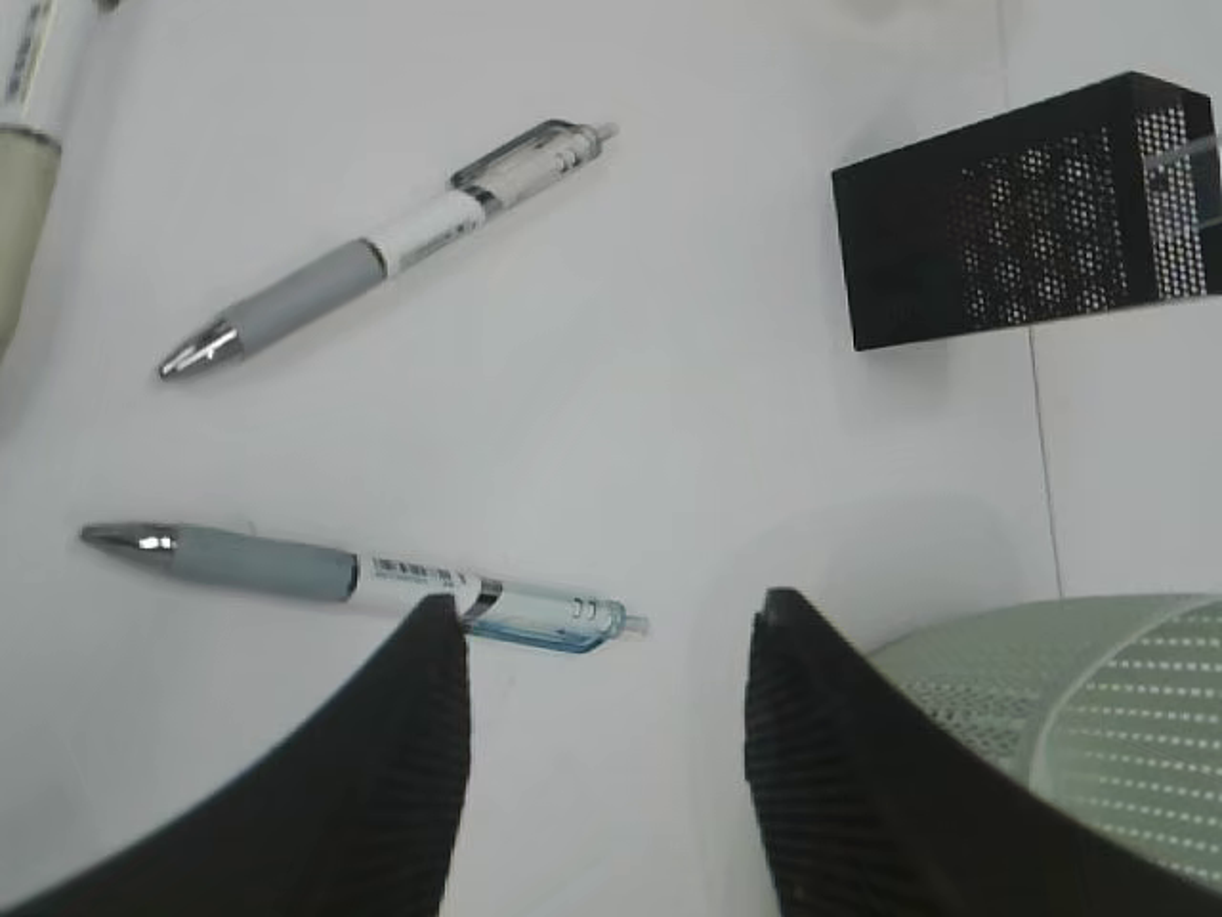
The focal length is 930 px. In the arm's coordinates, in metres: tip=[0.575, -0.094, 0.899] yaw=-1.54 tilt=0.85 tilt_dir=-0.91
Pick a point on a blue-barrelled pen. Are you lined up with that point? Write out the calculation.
Blue-barrelled pen: pixel (354, 570)
Spot straight below the gripper: (247, 554)
Error right in the image ≈ 0.024 m
Error up in the image ≈ -0.005 m
Image right, in the arm's axes = (cos(yaw), sin(yaw)) = (cos(-1.54), sin(-1.54)) = (0.031, -1.000)
Image up, in the arm's axes = (-sin(yaw), cos(yaw)) = (1.000, 0.031)
Move = error right * image right + error up * image up = 0.024 * (0.031, -1.000) + (-0.005) * (1.000, 0.031) = (-0.004, -0.024) m
Target = tip + move = (0.575, -0.094) + (-0.004, -0.024) = (0.571, -0.118) m
Length of the move = sqrt((-0.004)^2 + (-0.024)^2) = 0.024 m
Lined up (within 0.02 m)? 0.024 >= 0.02, so no
